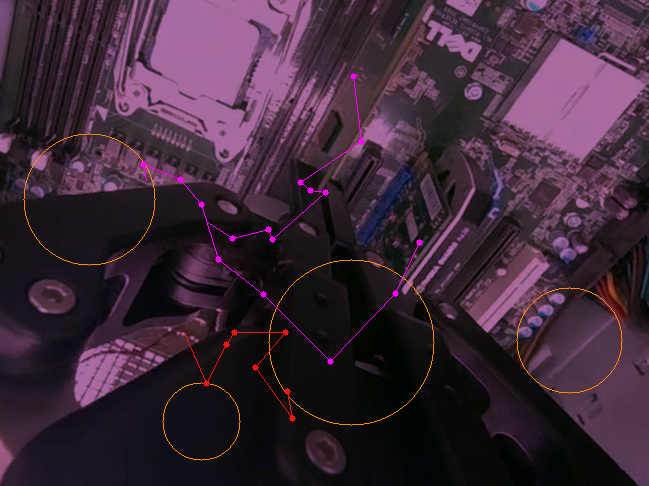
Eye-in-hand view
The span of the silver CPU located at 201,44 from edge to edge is 4.4 cm.
